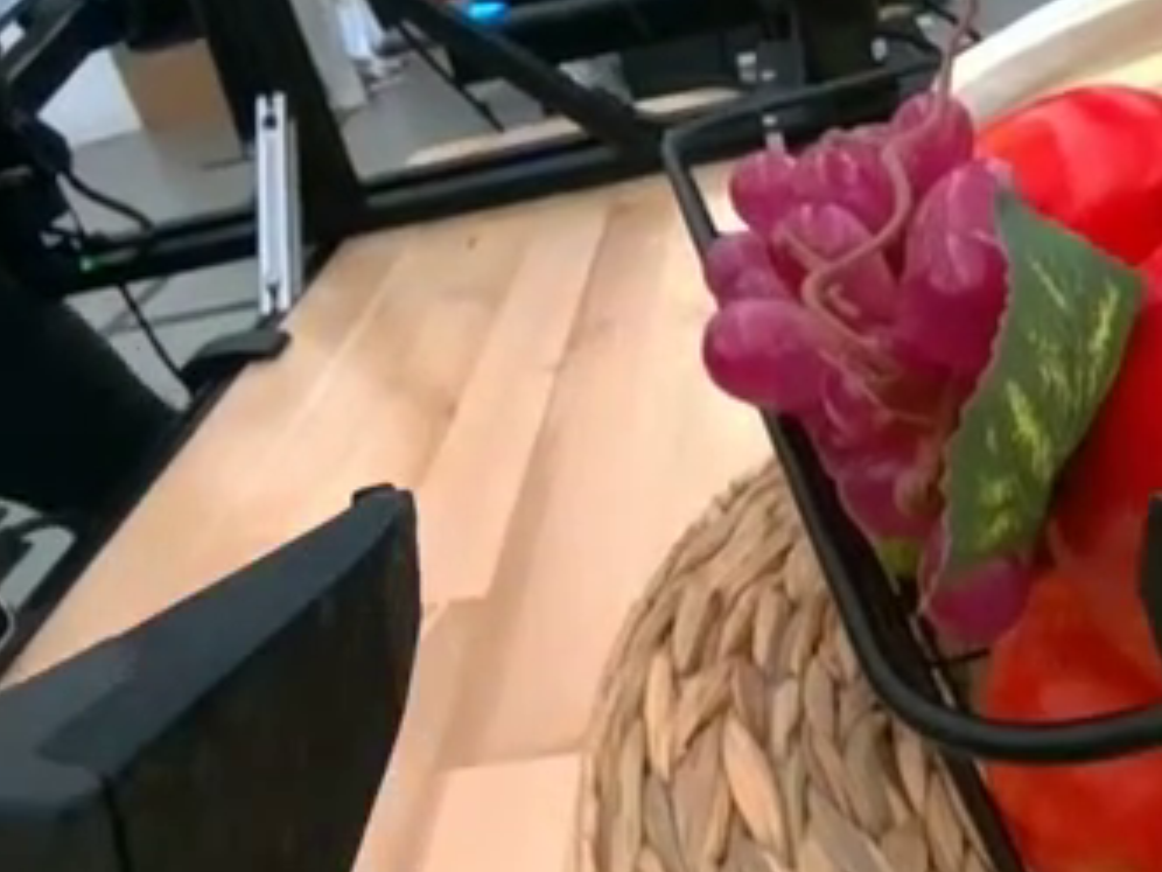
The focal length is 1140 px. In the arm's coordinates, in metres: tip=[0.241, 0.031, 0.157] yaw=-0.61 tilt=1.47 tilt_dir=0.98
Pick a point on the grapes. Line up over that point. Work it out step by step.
Grapes: at (876, 302)
Going straight down, the gripper lands: below the image
Error right in the image ≈ 0.015 m
Error up in the image ≈ 0.073 m
Image right, in the arm's axes = (cos(yaw), sin(yaw)) = (cos(-0.61), sin(-0.61)) = (0.820, -0.573)
Image up, in the arm's axes = (-sin(yaw), cos(yaw)) = (0.573, 0.820)
Move = error right × image right + error up × image up = 0.015 × (0.820, -0.573) + 0.073 × (0.573, 0.820) = (0.054, 0.051) m
Goal = tip + move = (0.241, 0.031) + (0.054, 0.051) = (0.295, 0.082) m
Distance to move = √(0.054² + 0.051²) = 0.074 m
Lined up before moving (within 0.02 m)? 0.074 ≥ 0.02, so no
